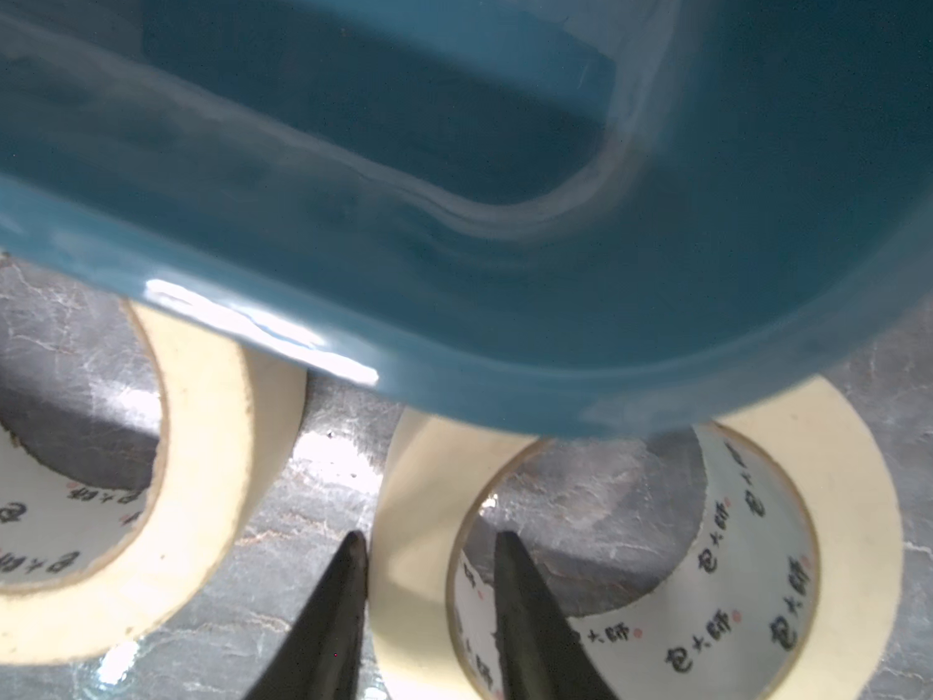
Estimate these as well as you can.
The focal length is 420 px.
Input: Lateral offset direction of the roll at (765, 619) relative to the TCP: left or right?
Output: Right, I think.
